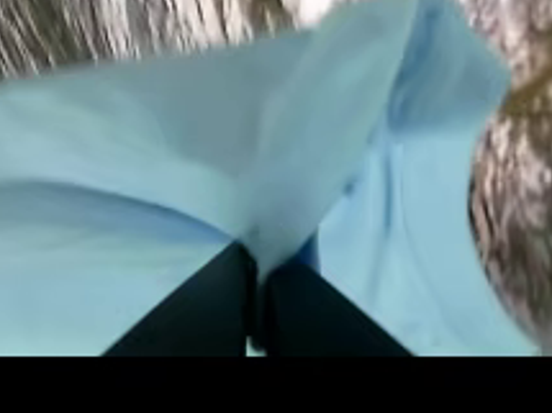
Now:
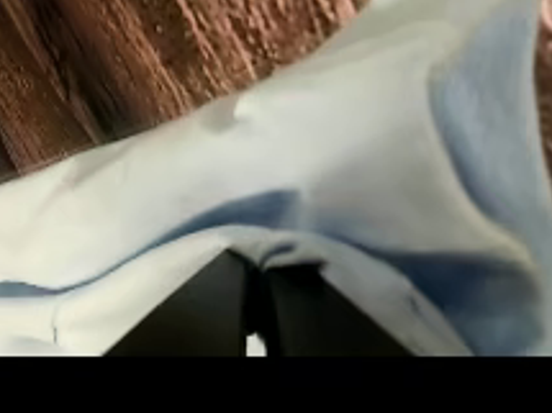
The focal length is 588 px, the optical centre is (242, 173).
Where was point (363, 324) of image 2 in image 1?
on the gripper
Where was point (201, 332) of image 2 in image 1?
on the gripper
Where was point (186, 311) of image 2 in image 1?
on the gripper
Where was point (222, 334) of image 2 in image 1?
on the gripper
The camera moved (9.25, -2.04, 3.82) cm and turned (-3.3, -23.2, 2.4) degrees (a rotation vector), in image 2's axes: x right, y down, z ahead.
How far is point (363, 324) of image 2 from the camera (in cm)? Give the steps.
Match in image 1: it moves with the camera, so can't triangulate
Depth ≈ 10.9 cm
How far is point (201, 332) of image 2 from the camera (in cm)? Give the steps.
Match in image 1: it moves with the camera, so can't triangulate
Depth ≈ 10.4 cm
